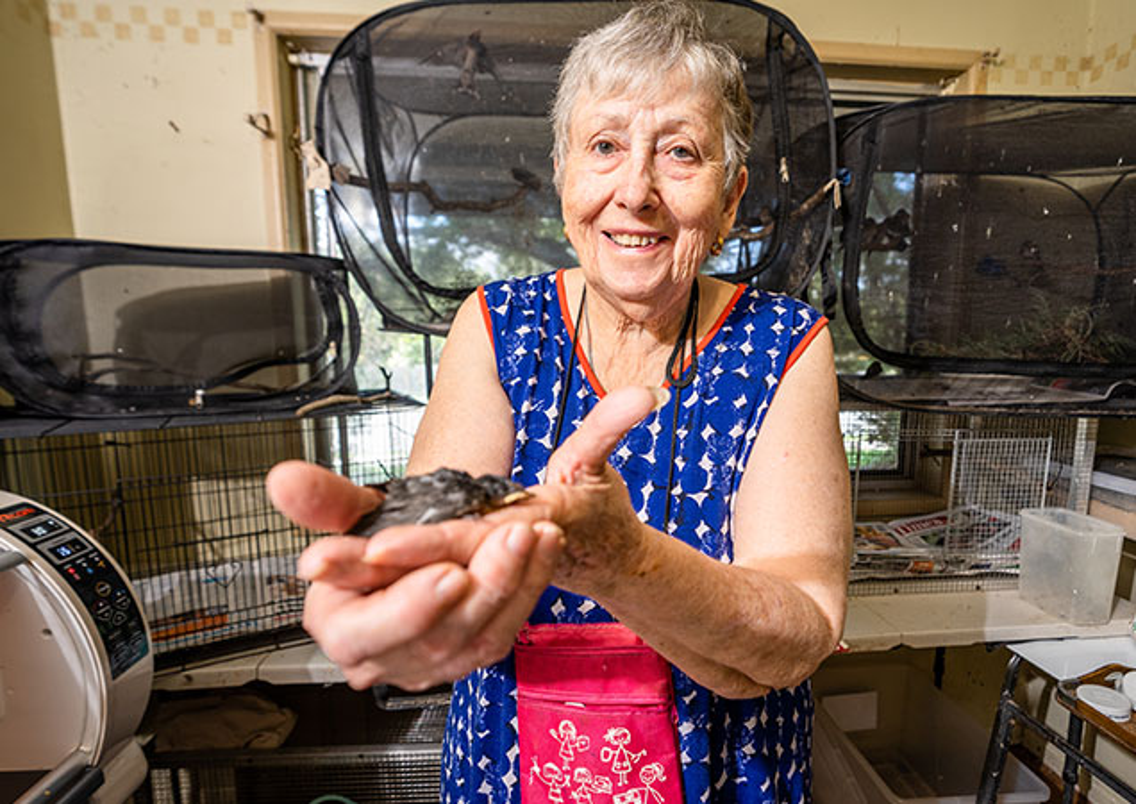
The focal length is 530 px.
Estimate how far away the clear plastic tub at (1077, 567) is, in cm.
126.1
